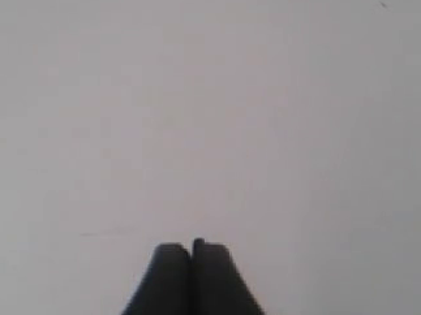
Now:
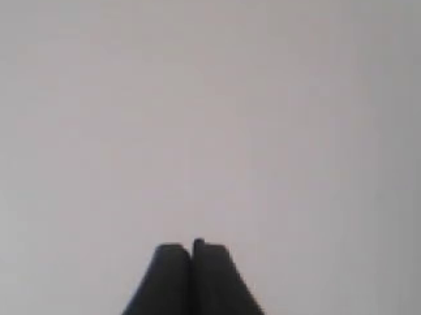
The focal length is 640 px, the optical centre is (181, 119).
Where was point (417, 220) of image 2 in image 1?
out of view
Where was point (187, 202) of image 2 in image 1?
[166, 10]
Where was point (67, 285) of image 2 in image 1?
[26, 78]
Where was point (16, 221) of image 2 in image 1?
out of view
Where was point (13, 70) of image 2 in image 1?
out of view
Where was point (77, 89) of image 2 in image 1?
out of view
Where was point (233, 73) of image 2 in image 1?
out of view
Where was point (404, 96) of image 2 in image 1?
out of view
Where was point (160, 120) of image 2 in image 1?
out of view
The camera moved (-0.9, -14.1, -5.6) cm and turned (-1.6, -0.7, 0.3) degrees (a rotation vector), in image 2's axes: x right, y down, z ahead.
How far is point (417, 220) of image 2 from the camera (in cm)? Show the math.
Match in image 1: out of view, so can't triangulate
Estimated depth ≈ 44.1 cm
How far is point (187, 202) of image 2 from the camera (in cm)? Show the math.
Match in image 1: (166, 10)
Lens distortion: small
Without the rotation = (166, 10) rotated by (1.6, 0.7, -0.3) degrees = (173, -8)
Disparity in y = -8 - 202 = -210 px
Pixels from centre = -8 - 119 = -127 px
Depth = (focal length · move down - pixels from centre · move ahead) / disparity = (640 · (-14.1) - (-127) · (-5.6)) / (-210) = (-9024 - 711.2) / (-210) = -9735.2 / (-210) = 46.4 cm
